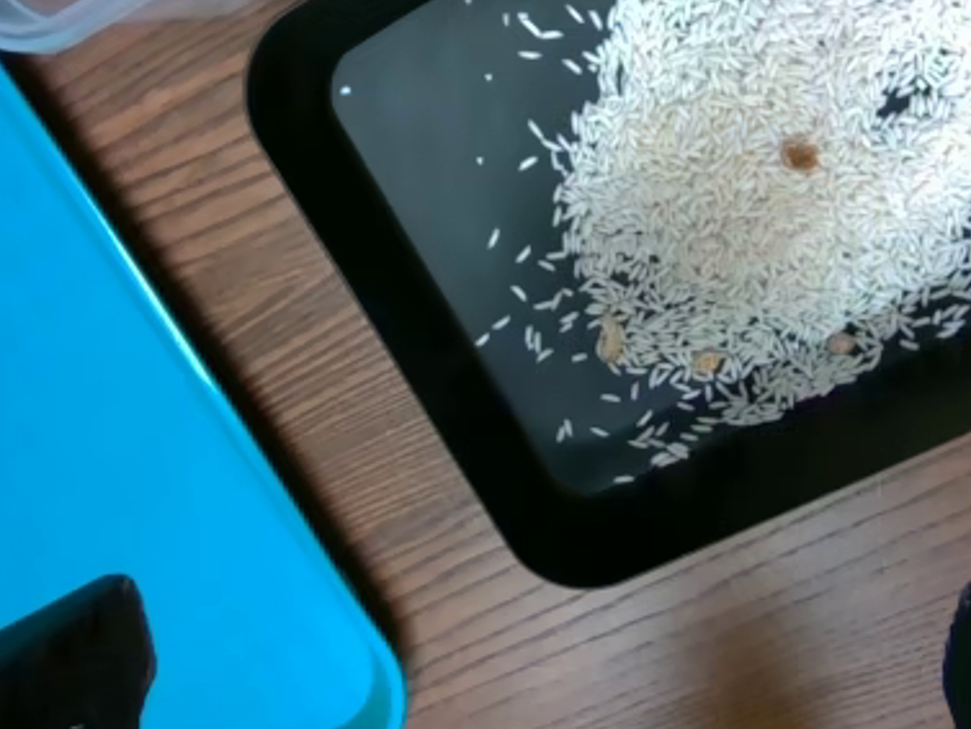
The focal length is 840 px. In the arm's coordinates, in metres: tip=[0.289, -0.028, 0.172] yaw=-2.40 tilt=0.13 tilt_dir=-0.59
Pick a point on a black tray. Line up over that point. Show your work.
Black tray: at (593, 531)
Spot straight below the gripper: (564, 259)
Gap right in the image ≈ 0.011 m
Gap up in the image ≈ -0.093 m
Image right, in the arm's axes = (cos(yaw), sin(yaw)) = (cos(-2.40), sin(-2.40)) = (-0.737, -0.675)
Image up, in the arm's axes = (-sin(yaw), cos(yaw)) = (0.675, -0.737)
Move = gap right × image right + gap up × image up = 0.011 × (-0.737, -0.675) + (-0.093) × (0.675, -0.737) = (-0.071, 0.061) m
Goal = tip + move = (0.289, -0.028) + (-0.071, 0.061) = (0.218, 0.033) m
Length of the move = √((-0.071)² + 0.061²) = 0.094 m
Lined up to begin with (within 0.02 m)? 0.094 ≥ 0.02, so no
